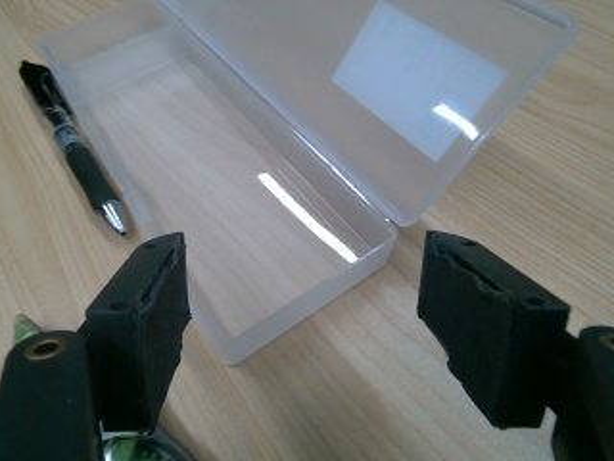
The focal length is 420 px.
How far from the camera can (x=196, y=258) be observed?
0.159 metres

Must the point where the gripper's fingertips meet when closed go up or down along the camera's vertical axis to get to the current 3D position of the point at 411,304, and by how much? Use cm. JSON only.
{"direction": "down", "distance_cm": 1.9}

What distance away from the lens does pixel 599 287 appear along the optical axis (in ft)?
0.497

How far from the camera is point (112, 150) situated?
192 mm

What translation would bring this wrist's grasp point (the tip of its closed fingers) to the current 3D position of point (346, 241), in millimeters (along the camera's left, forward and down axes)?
(-17, 50, -2)

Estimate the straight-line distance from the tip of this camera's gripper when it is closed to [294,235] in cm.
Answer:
5.2

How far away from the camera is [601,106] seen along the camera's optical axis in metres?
0.199

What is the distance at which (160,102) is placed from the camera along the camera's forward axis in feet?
0.688

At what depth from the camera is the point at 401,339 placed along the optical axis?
14.2 cm

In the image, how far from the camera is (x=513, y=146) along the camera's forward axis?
187 millimetres

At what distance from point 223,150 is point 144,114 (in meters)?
0.052

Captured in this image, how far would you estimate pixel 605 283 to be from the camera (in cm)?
15.2

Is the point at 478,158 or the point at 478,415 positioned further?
the point at 478,158

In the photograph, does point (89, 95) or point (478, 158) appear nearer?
point (478, 158)

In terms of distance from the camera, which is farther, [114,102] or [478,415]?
[114,102]

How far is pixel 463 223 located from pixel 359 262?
4.9 centimetres

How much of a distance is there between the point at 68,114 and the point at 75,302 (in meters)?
0.106

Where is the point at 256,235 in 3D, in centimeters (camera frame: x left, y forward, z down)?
(2.0, 16.5, 0.2)

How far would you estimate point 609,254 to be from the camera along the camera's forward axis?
0.158 m

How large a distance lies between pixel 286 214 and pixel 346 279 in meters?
0.039

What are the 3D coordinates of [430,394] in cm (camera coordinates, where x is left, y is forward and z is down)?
(-3.8, 13.2, 5.1)

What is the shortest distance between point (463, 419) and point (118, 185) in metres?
0.160

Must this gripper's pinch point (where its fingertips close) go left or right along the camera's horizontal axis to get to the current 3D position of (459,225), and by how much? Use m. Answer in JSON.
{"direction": "right", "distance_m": 0.060}

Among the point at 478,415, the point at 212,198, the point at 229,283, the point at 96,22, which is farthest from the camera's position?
the point at 96,22

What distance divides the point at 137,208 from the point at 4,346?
70 millimetres

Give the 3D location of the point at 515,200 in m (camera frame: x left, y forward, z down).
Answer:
(-0.081, 0.172, -0.012)

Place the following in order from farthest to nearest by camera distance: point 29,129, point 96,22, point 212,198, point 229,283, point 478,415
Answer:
point 96,22, point 29,129, point 212,198, point 229,283, point 478,415
